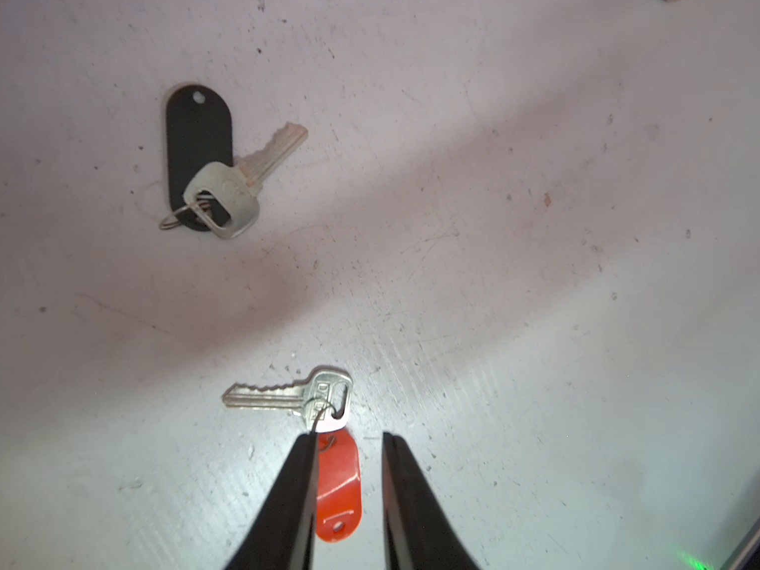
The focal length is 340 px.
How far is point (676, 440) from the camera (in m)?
0.233
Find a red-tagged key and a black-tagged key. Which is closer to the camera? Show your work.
Red-tagged key: pixel (338, 481), depth ≈ 14.8 cm
Black-tagged key: pixel (198, 152), depth ≈ 12.4 cm
Depths: 12.4 < 14.8
Answer: black-tagged key
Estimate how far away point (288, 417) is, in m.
0.142
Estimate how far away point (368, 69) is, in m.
0.145
